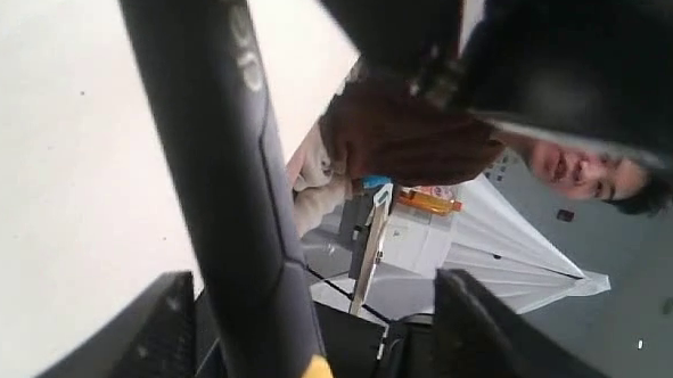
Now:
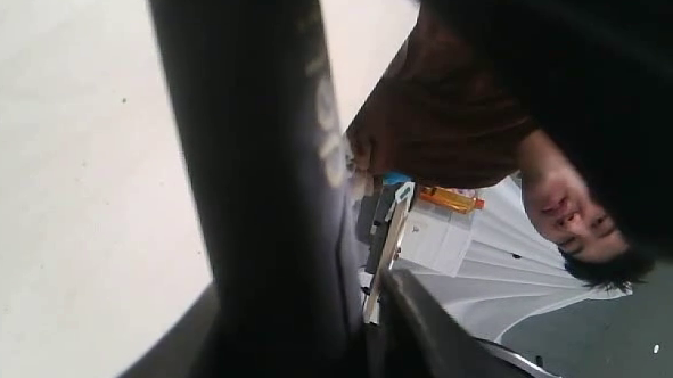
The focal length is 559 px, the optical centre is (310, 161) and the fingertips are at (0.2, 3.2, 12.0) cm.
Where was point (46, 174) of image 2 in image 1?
[11, 156]
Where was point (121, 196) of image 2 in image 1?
[83, 179]
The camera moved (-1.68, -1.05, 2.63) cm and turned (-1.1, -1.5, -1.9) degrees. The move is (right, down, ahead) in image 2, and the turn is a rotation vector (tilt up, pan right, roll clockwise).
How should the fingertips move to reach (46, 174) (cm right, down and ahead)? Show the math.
Same point in image 1: (11, 156)
Lens distortion: small
Corrected for the turn = (11, 156) rotated by (1.1, 1.5, 1.9) degrees = (30, 136)
Shift in y = 136 − 174 = -38 px
Pixels from centre = 136 − 161 = -25 px
Depth = (focal length × move down − pixels from centre × move ahead) ÷ shift = (559 × (-1.05) − (-25) × 2.63) ÷ (-38) = (-586.95 − (-65.75)) ÷ (-38) = -521.2 ÷ (-38) = 13.7 cm
Right of the camera = (x − centre x) × depth ÷ focal length = (46 − 310) × 13.7 ÷ 559 = -6.5 cm
Down from the camera = (y − centre y) × depth ÷ focal length = (174 − 161) × 13.7 ÷ 559 = 0.3 cm
From the fingertips = (right, down, depth) − fingertips = (-6.5, 0.3, 13.7) − (0.2, 3.2, 12.0) = (-6.7, -2.9, 1.7) cm
Is that point where the fingertips would close? no
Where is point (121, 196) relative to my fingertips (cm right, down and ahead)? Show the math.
Same point in image 1: (83, 179)
Lens distortion: small
Corrected for the turn = (83, 179) rotated by (1.1, 1.5, 1.9) degrees = (100, 161)
Shift in y = 161 − 196 = -35 px
Pixels from centre = 161 − 161 = 0 px
Depth = (focal length × move down − pixels from centre × move ahead) ÷ shift = (559 × (-1.05) − 0 × 2.63) ÷ (-35) = (-586.95 − 0) ÷ (-35) = -586.95 ÷ (-35) = 16.8 cm
Right of the camera = (x − centre x) × depth ÷ focal length = (121 − 310) × 16.8 ÷ 559 = -5.7 cm
Down from the camera = (y − centre y) × depth ÷ focal length = (196 − 161) × 16.8 ÷ 559 = 1.1 cm
From the fingertips = (right, down, depth) − fingertips = (-5.7, 1.1, 16.8) − (0.2, 3.2, 12.0) = (-5.9, -2.1, 4.8) cm
Is that point where the fingertips would close? no
